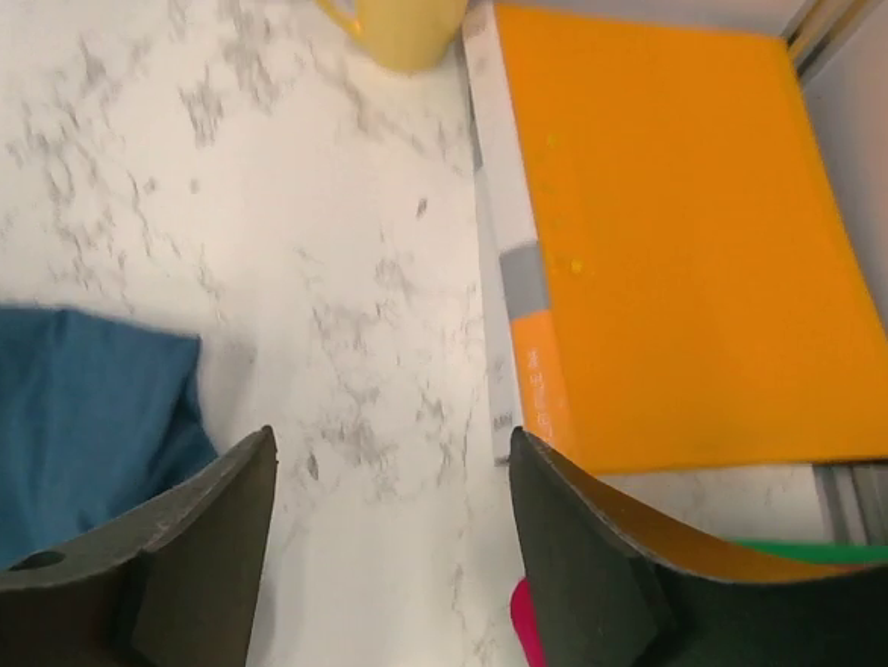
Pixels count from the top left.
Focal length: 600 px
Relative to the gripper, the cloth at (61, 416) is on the left.
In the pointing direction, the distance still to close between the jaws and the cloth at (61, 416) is 3.0 in.
